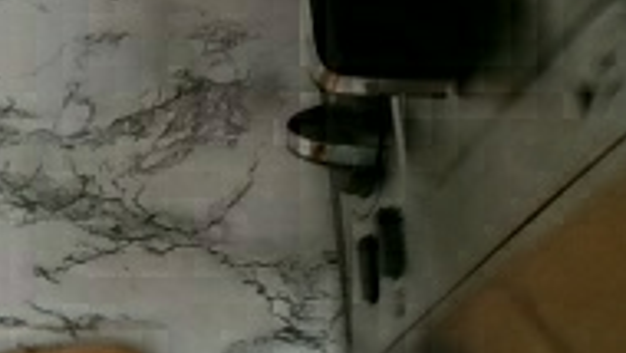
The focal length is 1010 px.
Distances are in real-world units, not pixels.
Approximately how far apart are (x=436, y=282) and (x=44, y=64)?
149mm

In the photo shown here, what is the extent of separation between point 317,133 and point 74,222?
0.079 metres

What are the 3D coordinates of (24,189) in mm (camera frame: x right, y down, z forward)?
(-79, 4, 274)

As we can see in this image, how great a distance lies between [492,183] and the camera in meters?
0.179

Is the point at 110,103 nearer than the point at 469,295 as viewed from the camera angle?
No

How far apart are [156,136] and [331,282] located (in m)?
0.065

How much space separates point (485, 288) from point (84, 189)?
5.31 inches

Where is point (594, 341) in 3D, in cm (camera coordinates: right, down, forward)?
(4.4, 2.6, 16.5)

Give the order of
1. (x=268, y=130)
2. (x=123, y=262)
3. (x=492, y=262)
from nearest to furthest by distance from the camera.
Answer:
(x=492, y=262), (x=123, y=262), (x=268, y=130)

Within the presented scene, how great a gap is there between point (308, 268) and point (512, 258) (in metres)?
0.116

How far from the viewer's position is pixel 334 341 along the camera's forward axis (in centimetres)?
27.6

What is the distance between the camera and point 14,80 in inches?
11.40

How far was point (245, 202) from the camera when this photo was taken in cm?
28.9

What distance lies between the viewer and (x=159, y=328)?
10.47 inches

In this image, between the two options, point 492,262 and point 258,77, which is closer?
point 492,262

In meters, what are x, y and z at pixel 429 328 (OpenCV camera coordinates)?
(0.023, 0.030, 0.205)

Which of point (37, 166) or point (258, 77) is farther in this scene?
point (258, 77)

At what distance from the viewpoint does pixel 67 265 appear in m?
0.268

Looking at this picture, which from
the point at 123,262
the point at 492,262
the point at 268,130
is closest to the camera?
the point at 492,262

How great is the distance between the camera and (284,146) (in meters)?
0.301

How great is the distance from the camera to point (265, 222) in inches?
11.32

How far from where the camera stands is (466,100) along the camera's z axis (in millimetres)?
189

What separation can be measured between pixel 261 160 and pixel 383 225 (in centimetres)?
7.9
